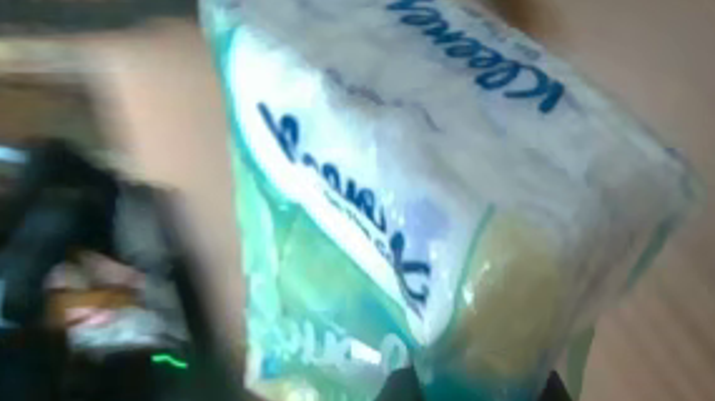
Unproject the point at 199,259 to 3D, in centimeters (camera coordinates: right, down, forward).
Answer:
(-13.0, 4.8, 71.6)

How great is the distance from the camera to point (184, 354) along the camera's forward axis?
2.105 feet

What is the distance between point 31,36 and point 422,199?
589 millimetres

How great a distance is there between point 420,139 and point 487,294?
17 mm

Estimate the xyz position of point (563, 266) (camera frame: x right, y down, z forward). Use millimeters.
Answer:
(18, 6, 72)

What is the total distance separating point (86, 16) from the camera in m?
0.615

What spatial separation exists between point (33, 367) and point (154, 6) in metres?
0.269

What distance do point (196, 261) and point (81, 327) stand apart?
125 millimetres

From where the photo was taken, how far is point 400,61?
0.088 meters

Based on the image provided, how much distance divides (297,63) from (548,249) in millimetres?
38

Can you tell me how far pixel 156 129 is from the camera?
2.730 ft

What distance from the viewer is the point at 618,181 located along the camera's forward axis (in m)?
0.075

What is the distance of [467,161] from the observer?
0.078 metres

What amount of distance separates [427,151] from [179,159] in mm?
711

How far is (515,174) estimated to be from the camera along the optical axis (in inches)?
3.00

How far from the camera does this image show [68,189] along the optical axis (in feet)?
6.489

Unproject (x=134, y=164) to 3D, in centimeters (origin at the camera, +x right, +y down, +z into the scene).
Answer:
(-23.6, -4.2, 91.2)

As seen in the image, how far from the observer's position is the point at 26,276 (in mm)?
1866
